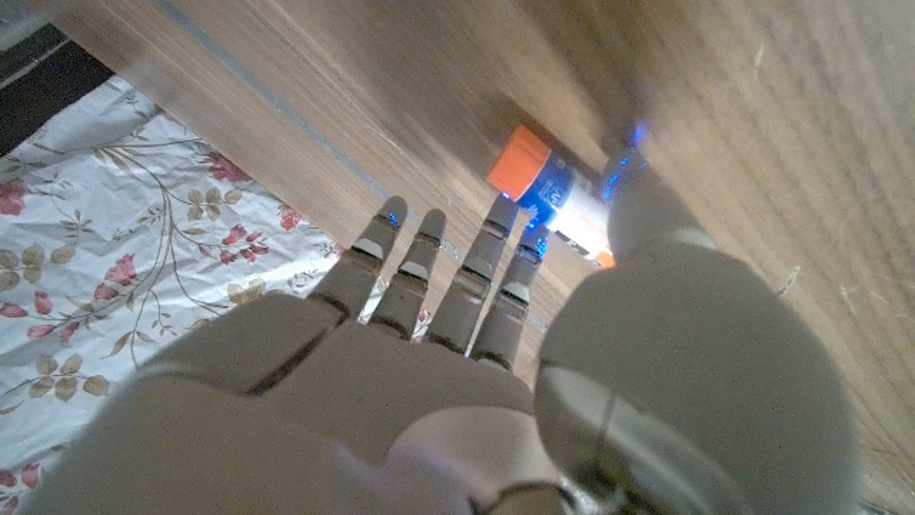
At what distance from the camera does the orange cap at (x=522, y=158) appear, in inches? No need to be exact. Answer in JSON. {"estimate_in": 5}
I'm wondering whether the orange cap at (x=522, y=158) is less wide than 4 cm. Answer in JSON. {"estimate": true}
